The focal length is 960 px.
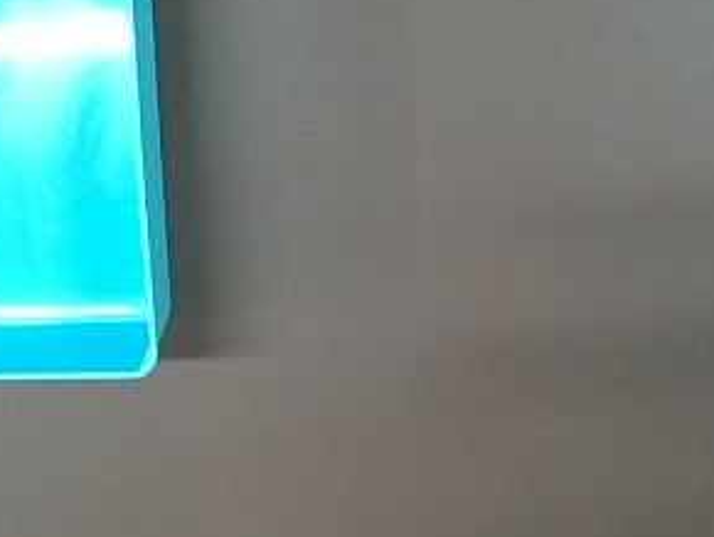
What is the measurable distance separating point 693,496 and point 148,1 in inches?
19.29

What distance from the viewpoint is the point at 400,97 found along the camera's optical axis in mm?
615

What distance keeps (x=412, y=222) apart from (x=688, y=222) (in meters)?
0.180

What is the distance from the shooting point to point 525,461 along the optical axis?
0.657 m

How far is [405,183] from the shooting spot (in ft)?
2.048

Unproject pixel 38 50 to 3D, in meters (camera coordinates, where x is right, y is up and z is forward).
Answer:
(-0.204, 0.139, 0.608)

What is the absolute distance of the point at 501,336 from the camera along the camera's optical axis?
25.27 inches

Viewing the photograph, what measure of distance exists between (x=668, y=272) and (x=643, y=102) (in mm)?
112

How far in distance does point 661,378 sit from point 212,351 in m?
0.303

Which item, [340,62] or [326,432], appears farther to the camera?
[326,432]

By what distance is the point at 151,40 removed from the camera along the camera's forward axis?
0.596 metres

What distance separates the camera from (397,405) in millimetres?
649

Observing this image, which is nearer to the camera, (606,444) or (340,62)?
(340,62)

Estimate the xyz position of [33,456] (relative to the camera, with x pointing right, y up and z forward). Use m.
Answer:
(-0.225, -0.131, 0.650)

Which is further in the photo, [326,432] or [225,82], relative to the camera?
[326,432]

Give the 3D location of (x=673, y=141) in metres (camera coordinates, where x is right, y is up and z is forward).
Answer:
(0.203, 0.081, 0.623)

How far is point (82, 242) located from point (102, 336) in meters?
0.066

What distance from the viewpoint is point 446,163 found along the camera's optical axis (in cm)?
62.3

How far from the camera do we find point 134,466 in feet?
2.143

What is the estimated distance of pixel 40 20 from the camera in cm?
60.5

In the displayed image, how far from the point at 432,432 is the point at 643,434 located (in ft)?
0.476
